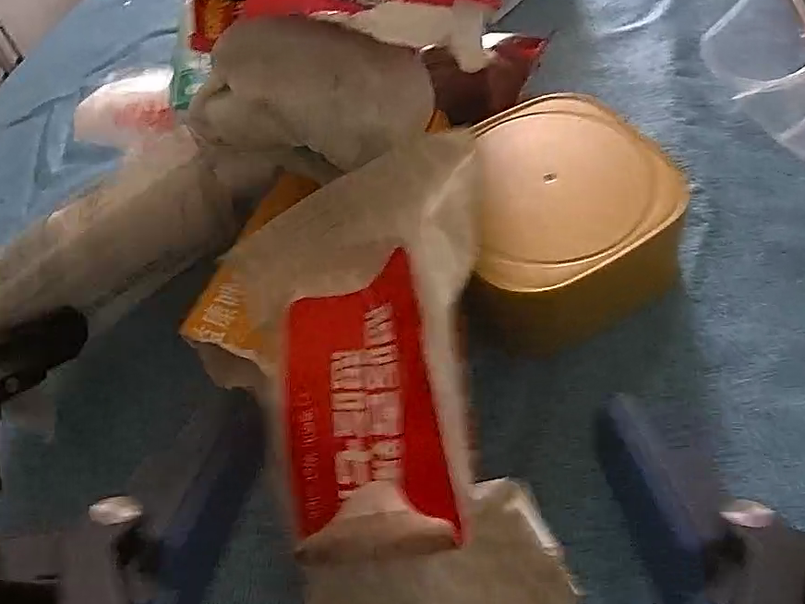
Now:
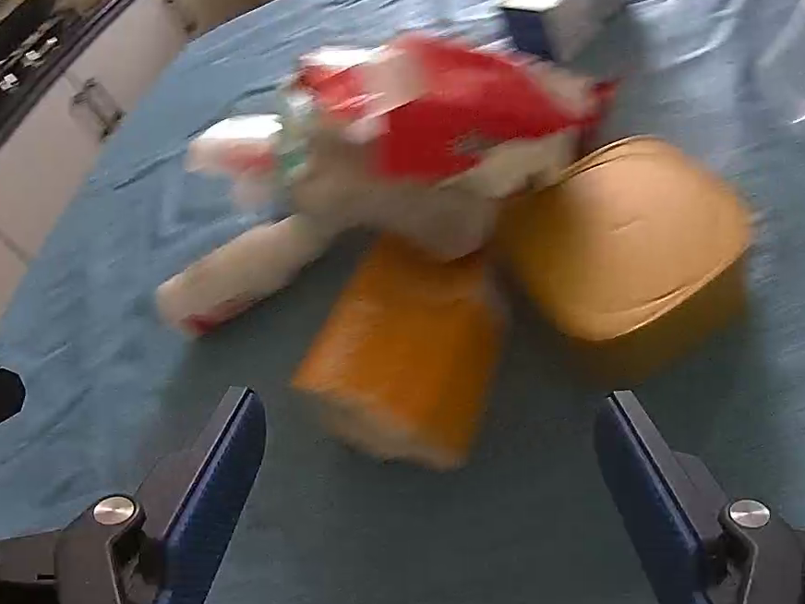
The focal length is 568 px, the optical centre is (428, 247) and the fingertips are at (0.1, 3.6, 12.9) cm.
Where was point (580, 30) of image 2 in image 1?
out of view
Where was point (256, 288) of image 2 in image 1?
[138, 225]
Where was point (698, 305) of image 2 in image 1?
[629, 266]
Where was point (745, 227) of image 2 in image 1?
[680, 194]
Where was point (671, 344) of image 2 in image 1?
[599, 305]
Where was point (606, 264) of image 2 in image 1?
[531, 216]
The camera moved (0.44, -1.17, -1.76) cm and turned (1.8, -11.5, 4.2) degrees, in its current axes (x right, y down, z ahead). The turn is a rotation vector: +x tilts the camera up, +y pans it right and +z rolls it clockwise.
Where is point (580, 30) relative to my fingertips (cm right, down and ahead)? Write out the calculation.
Match in image 1: out of view, so can't triangulate
Depth by eye ≈ 26.2 cm
Right of the camera ≈ 7.6 cm
Down from the camera ≈ -10.8 cm
From the fingertips = (right, down, depth) − fingertips = (7.6, -10.8, 26.2) − (0.1, 3.6, 12.9) = (7.5, -14.4, 13.3) cm
If I closed now, would that point be between the fingertips? no
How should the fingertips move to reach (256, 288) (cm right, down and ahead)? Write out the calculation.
Match in image 1: (138, 225)
Lens distortion: noticeable, but triangulation still works here
Corrected for the turn = (138, 225) rotated by (-1.8, 11.5, -4.2) degrees = (270, 260)
Parallax in y = 260 − 288 = -28 px
Pixels from centre = 260 − 247 = 13 px
Depth = (focal length × move down − pixels from centre × move ahead) / parallax = (568 × (-1.17) − 13 × (-1.76)) / (-28) = (-664.56 − (-22.88)) / (-28) = -641.68 / (-28) = 22.9 cm
Right of the camera ≈ -7.2 cm
Down from the camera ≈ 1.7 cm
From the fingertips = (right, down, depth) − fingertips = (-7.2, 1.7, 22.9) − (0.1, 3.6, 12.9) = (-7.3, -1.9, 10.0) cm
If I closed now, would that point be between the fingertips? no
